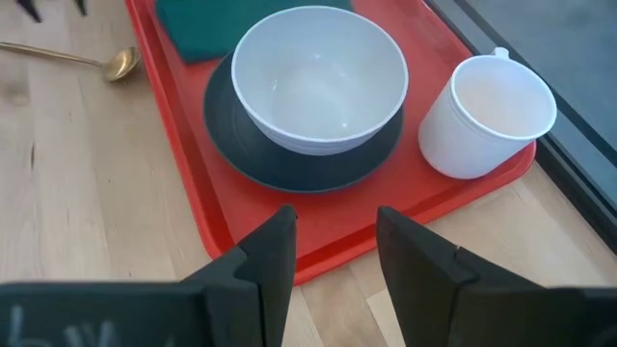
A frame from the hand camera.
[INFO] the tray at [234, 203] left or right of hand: left
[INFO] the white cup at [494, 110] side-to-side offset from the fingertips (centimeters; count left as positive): -15.2
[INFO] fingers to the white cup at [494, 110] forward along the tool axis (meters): 0.175
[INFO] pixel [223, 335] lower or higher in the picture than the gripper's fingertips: lower
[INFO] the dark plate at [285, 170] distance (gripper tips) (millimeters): 183
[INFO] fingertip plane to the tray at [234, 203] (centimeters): 17.1
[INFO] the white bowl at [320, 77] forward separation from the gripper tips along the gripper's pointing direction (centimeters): 24.8
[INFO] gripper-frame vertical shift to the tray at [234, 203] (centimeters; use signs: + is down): 7.6
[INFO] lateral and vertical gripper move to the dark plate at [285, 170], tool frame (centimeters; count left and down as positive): [2.9, 4.3]
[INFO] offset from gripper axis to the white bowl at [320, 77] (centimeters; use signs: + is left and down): [-0.5, -3.4]
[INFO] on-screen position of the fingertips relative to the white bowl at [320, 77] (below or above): below
